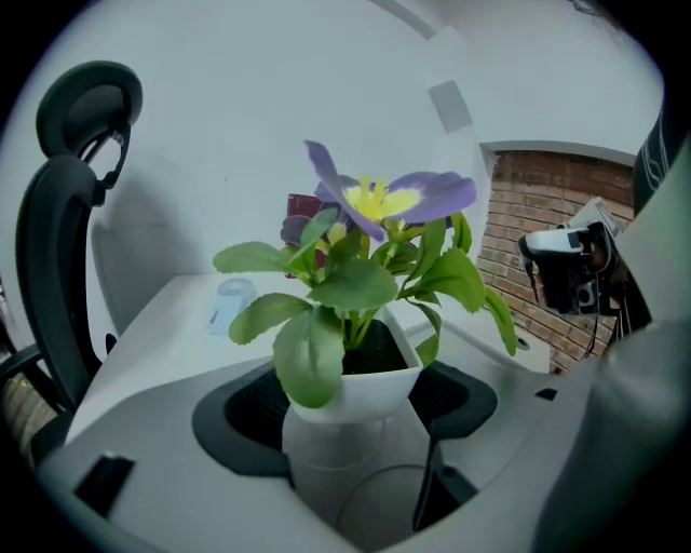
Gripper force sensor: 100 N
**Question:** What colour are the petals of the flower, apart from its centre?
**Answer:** Purple

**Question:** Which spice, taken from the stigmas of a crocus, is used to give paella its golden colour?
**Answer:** Saffron

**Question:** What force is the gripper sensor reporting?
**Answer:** 100 N

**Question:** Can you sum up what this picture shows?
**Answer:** A wide-angle view shows a gripper around a potted flowering plant, with a white table, an office chair and a brick wall behind.

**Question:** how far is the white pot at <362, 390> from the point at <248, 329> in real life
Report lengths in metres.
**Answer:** 0.073 metres

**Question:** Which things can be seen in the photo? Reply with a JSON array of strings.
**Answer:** ["potted flower", "office chair", "white table", "gripper", "brick wall", "white wall"]

